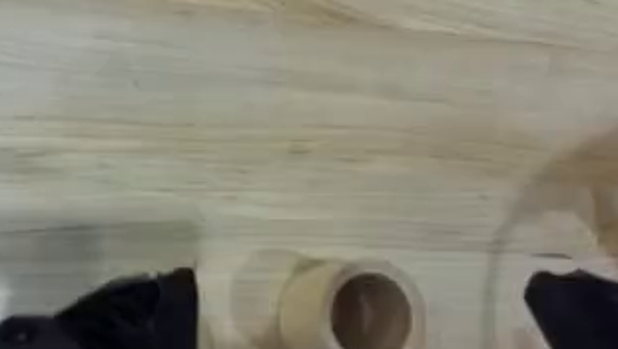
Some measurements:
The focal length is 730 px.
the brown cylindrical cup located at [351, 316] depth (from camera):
0.40 m
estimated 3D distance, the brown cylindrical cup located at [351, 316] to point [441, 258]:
0.08 m
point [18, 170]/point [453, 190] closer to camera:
Point [18, 170]
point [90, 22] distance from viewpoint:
0.40 m
